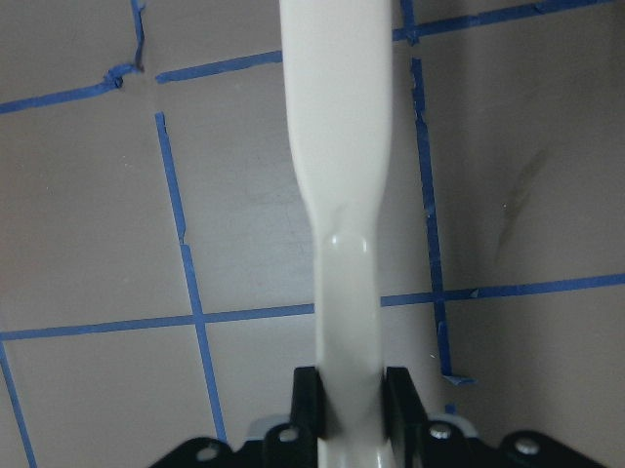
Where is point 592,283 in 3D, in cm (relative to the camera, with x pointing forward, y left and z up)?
(40.6, -24.9, -4.3)

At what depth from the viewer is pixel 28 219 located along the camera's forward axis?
46.9cm

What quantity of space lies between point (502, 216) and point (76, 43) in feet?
1.399

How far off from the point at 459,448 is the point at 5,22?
1.737 feet

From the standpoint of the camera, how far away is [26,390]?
510 mm

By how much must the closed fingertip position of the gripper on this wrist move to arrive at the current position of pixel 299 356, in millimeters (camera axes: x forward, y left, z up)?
(297, 28, -65)

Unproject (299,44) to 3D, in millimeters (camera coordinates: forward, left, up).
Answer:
(150, 5, 63)

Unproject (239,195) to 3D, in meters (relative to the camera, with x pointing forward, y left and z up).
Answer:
(0.434, 0.072, 0.039)

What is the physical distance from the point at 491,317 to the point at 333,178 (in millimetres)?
329

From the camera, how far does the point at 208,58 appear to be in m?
0.413

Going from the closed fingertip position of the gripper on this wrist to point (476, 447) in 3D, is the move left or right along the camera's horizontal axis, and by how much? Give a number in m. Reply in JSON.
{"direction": "right", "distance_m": 0.026}

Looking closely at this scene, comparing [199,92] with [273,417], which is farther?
[273,417]

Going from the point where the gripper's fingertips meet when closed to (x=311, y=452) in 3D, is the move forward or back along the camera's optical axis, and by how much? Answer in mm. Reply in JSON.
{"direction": "back", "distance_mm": 52}

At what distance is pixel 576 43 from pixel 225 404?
47.1cm

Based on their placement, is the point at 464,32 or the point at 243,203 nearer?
the point at 464,32

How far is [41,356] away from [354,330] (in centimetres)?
48.1

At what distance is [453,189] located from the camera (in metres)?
0.407

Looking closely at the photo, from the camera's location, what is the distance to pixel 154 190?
1.457 ft

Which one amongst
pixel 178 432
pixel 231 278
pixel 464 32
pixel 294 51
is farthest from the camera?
pixel 178 432

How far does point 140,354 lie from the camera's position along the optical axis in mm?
482

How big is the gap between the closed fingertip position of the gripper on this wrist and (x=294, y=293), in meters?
0.287

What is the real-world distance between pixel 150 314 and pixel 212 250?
0.099 m

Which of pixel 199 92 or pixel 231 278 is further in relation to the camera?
pixel 231 278

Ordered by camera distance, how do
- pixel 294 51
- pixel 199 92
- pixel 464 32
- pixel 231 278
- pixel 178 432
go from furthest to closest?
1. pixel 178 432
2. pixel 231 278
3. pixel 199 92
4. pixel 464 32
5. pixel 294 51

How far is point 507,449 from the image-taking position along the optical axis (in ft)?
0.356

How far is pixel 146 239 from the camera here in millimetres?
455

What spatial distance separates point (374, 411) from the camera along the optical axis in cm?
15.0
